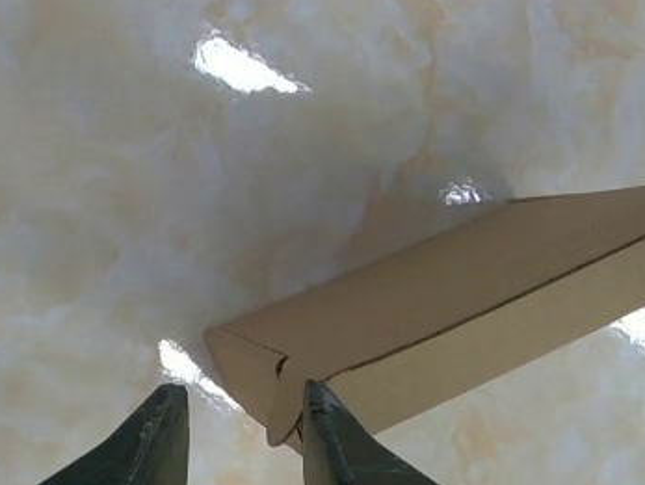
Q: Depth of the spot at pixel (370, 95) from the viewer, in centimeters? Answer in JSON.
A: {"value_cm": 26.7}
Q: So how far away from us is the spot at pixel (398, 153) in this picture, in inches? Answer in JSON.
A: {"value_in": 10.7}
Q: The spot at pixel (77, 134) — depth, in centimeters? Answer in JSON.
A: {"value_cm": 23.1}
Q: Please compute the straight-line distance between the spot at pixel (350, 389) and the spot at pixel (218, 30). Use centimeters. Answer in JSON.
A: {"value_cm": 14.0}
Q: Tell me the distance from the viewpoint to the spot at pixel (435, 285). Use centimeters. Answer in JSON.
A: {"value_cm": 20.7}
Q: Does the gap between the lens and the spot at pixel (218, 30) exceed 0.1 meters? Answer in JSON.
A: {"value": true}
